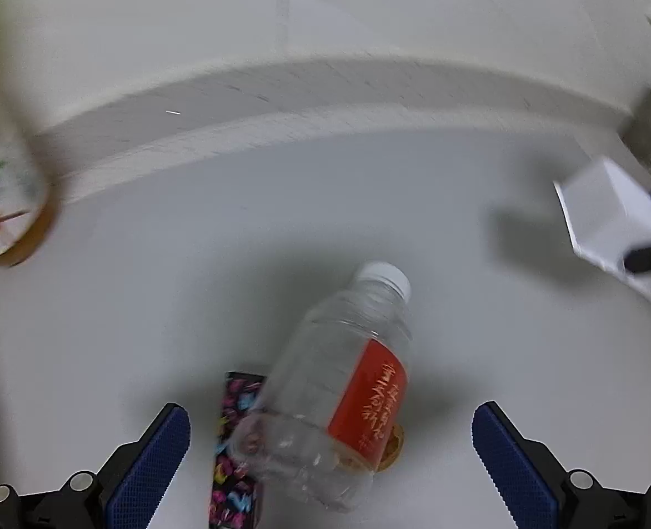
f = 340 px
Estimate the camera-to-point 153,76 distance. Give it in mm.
Approx. 218 millimeters
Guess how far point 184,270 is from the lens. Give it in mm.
Approx. 206 millimeters
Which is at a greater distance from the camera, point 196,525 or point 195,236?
Point 195,236
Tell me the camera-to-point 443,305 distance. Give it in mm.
Approx. 209 millimeters
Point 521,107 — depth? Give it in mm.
Approx. 349 millimeters
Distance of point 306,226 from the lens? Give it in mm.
Approx. 230 millimeters
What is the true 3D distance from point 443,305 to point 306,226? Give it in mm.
Approx. 104 millimeters
